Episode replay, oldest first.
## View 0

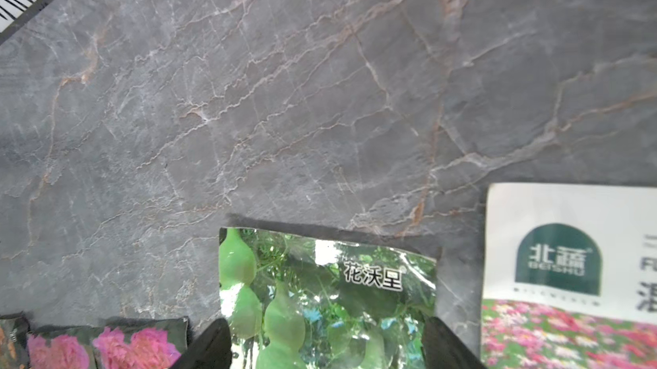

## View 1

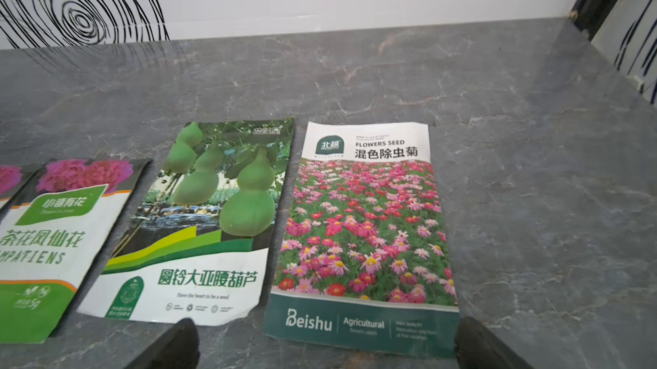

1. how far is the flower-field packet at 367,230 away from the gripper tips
About 101 millimetres straight-line.
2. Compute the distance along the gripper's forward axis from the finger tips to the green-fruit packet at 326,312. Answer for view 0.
About 31 millimetres, forward only.
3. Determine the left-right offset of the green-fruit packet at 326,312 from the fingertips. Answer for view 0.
I'd say 2 millimetres left.
